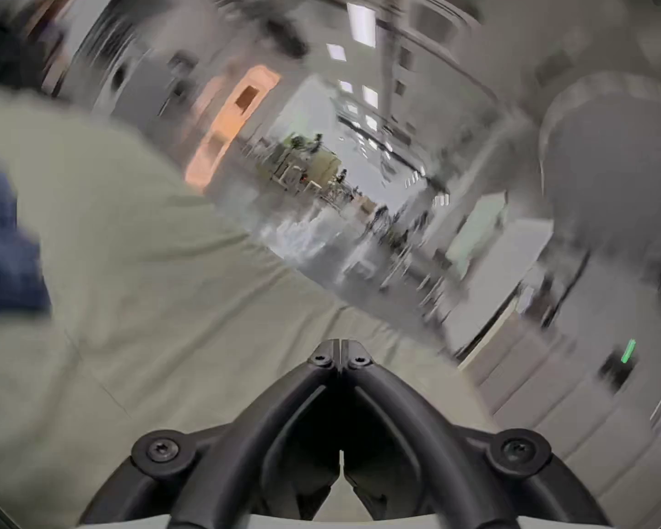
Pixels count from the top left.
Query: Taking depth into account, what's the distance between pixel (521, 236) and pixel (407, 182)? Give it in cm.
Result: Roughly 425 centimetres
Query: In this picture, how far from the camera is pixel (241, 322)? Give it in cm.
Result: Roughly 58 centimetres
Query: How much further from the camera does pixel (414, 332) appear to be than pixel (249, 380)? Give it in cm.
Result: Roughly 245 centimetres
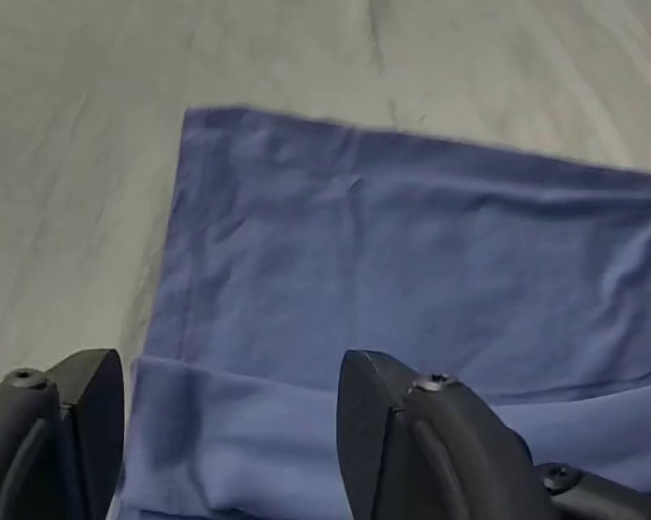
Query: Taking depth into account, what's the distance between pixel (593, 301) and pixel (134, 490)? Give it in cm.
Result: Roughly 34 centimetres
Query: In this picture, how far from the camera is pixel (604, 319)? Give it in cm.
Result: Roughly 34 centimetres
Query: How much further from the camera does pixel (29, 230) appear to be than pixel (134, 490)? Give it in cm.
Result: Roughly 6 centimetres
